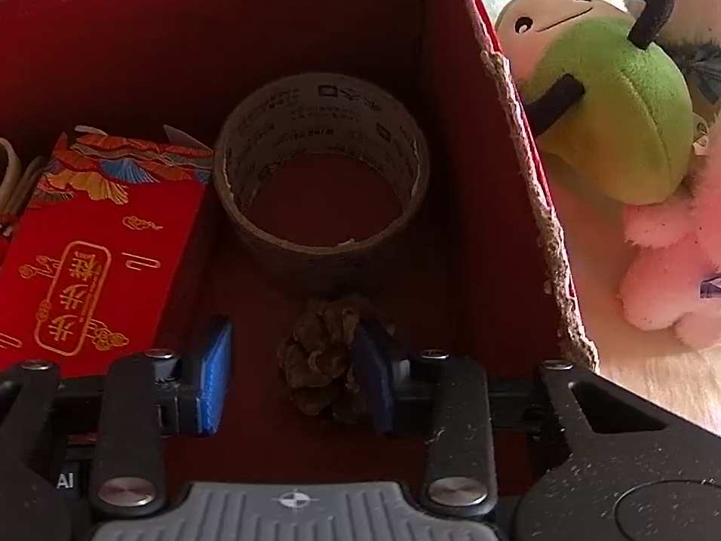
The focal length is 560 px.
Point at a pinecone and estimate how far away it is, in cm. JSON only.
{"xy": [314, 355], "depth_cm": 20.0}
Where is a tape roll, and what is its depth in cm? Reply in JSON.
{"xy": [318, 110], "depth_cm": 24.8}
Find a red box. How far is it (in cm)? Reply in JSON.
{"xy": [108, 247], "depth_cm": 21.7}
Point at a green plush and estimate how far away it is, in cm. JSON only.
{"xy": [607, 103], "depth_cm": 17.6}
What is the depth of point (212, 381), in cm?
10.3
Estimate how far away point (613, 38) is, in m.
0.184
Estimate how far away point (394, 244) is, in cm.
20.1
